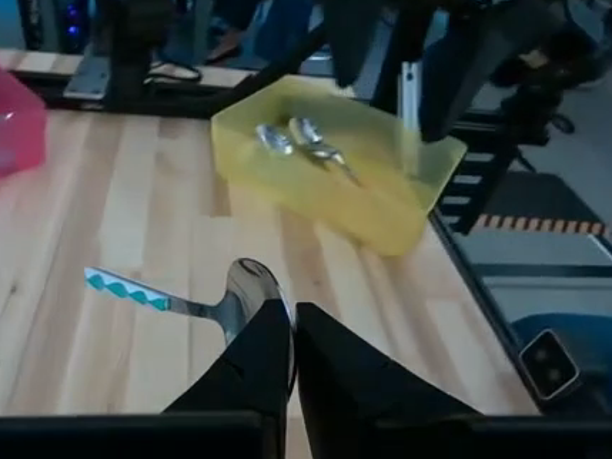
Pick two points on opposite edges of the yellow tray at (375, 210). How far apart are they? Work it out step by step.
True span ≈ 27.0 cm
Edge pixels: (229, 107), (432, 203)
Apparent span = √((432 − 229)² + (203 − 107)²) = 225 px
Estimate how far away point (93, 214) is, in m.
0.47
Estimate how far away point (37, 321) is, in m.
0.36
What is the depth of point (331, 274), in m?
0.45
